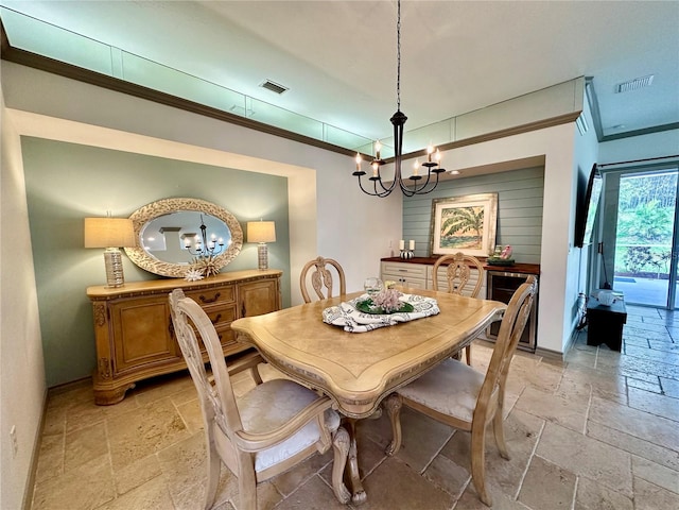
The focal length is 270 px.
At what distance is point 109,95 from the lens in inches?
82.4

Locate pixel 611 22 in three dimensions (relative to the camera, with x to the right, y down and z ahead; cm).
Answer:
(207, -177, 205)

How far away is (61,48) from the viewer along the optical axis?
6.57 ft

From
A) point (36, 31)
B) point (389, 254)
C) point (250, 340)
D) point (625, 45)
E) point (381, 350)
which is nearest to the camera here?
point (381, 350)

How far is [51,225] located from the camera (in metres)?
2.30

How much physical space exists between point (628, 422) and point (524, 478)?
3.75ft

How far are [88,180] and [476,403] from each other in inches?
137

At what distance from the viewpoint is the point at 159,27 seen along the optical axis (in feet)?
6.89

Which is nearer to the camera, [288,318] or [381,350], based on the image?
[381,350]

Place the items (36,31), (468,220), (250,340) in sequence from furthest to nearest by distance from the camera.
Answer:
(468,220), (36,31), (250,340)

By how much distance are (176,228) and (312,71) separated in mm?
2161

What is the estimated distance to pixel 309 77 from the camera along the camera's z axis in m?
2.77

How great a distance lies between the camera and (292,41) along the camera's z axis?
2270mm

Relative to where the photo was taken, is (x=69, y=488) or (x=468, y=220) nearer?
(x=69, y=488)

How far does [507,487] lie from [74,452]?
2.63 metres

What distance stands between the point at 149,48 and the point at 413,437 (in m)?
3.75

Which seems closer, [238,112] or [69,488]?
[69,488]

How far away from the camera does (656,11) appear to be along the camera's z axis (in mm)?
1936

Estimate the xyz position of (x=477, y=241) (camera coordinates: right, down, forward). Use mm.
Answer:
(2043, -196, 3977)

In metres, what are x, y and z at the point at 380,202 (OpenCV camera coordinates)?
(0.69, -0.89, 4.55)

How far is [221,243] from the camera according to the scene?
324cm

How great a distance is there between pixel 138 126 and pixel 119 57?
0.60 meters

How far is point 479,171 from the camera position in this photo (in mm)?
3701
